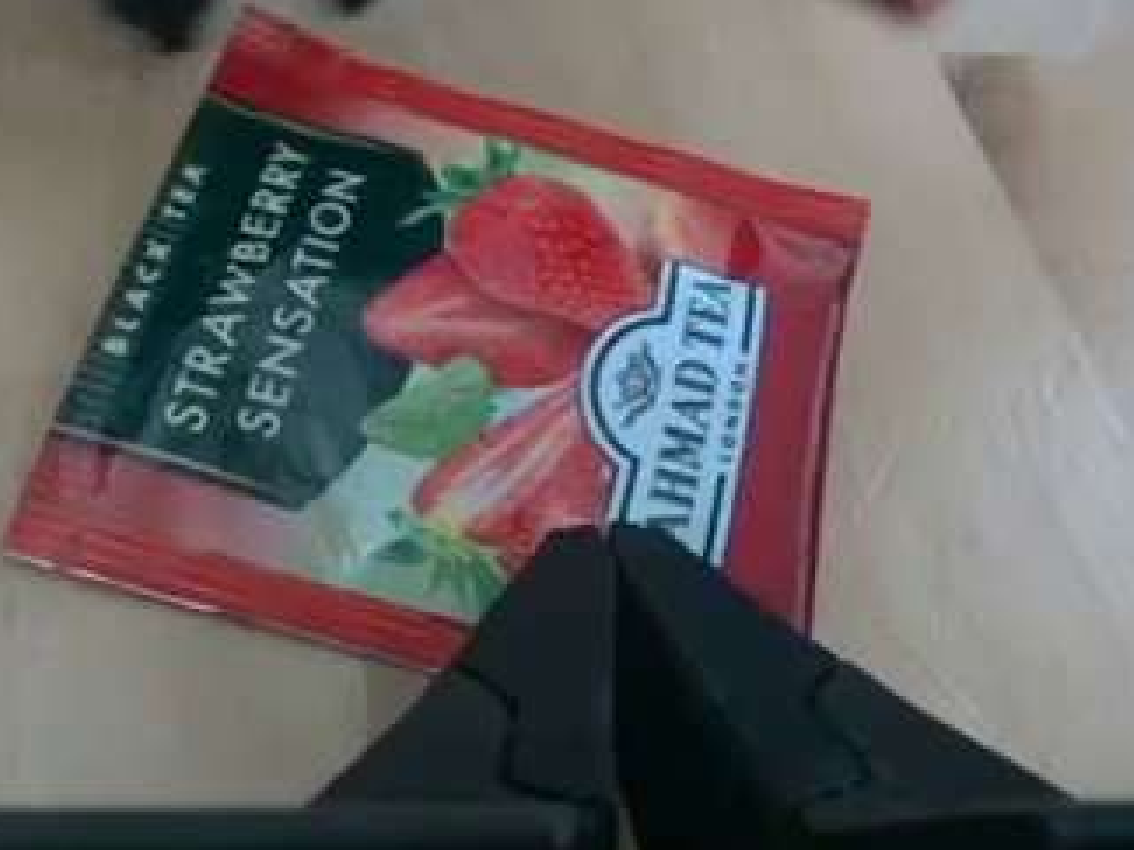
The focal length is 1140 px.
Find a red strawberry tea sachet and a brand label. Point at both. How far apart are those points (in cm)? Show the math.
Red strawberry tea sachet: at (407, 383), depth ≈ 12.6 cm
Brand label: at (708, 418), depth ≈ 13.1 cm
Gap across the image ≈ 3.4 cm
Depth gap = 13.1 - 12.6 = 0.5 cm
Straight-line distance = √(gap across the image² + depth gap²) = √(3.4² + 0.5²) = 3.4 cm
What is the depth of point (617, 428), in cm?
12.7
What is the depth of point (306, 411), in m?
0.122
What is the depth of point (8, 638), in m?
0.106
